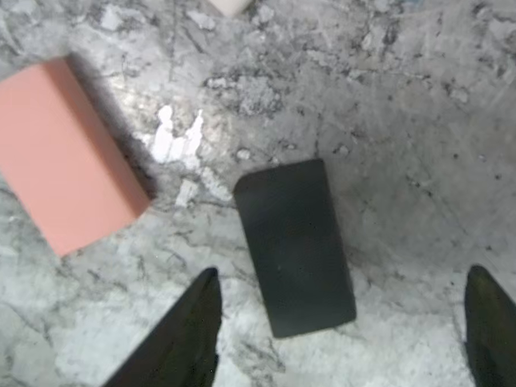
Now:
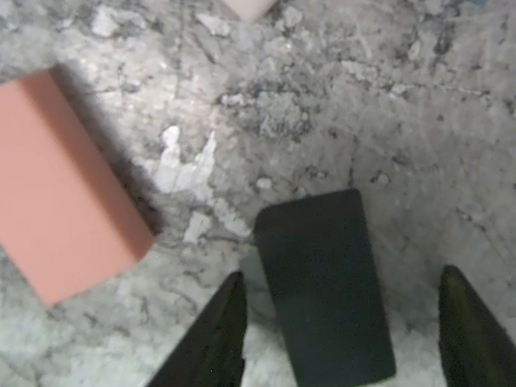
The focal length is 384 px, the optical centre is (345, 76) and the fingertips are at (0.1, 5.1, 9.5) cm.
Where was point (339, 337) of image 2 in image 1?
[308, 291]
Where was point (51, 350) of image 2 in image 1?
[59, 304]
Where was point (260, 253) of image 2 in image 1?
[240, 216]
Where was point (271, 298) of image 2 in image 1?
[250, 256]
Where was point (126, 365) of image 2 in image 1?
[124, 317]
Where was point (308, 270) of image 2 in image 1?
[281, 231]
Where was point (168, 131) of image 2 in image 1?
[163, 110]
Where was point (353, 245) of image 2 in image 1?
[319, 209]
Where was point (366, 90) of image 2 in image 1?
[328, 74]
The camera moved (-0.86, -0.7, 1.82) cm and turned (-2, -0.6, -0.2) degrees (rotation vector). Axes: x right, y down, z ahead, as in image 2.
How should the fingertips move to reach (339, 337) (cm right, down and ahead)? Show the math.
In image 1: (308, 291)
Lens distortion: small
Without the rotation = (308, 291) rotated by (2, 0.6, 0.2) degrees = (312, 273)
Disparity in y = 273 − 337 = -64 px
Pixels from centre = 273 − 76 = 197 px
Depth = (focal length × move down − pixels from centre × move ahead) / disparity = (384 × (-0.7) − 197 × 1.82) / (-64) = (-268.8 − 358.54) / (-64) = -627.34 / (-64) = 9.8 cm
Right of the camera ≈ -0.1 cm
Down from the camera ≈ 6.2 cm
From the fingertips = (right, down, depth) − fingertips = (-0.1, 6.2, 9.8) − (0.1, 5.1, 9.5) = (-0.2, 1.1, 0.3) cm
Would the fingertips close on that exact spot? maybe
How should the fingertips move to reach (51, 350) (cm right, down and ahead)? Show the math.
In image 1: (59, 304)
Lens distortion: small
Without the rotation = (59, 304) rotated by (2, 0.6, 0.2) degrees = (70, 284)
Disparity in y = 284 − 350 = -66 px
Pixels from centre = 284 − 76 = 208 px
Depth = (focal length × move down − pixels from centre × move ahead) / disparity = (384 × (-0.7) − 208 × 1.82) / (-66) = (-268.8 − 378.56) / (-66) = -647.36 / (-66) = 9.8 cm
Right of the camera ≈ -7.5 cm
Down from the camera ≈ 6.6 cm
From the fingertips = (right, down, depth) − fingertips = (-7.5, 6.6, 9.8) − (0.1, 5.1, 9.5) = (-7.6, 1.5, 0.3) cm
Would the fingertips close on that exact spot? no
